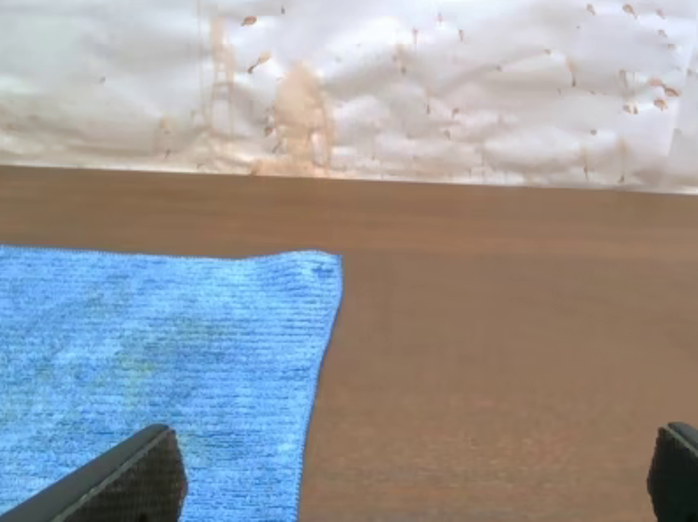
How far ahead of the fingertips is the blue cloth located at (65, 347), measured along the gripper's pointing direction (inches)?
Around 8.5 inches forward.
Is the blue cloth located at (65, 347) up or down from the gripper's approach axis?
You'd move down.
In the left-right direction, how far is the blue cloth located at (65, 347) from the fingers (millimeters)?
232 millimeters to the left, roughly.
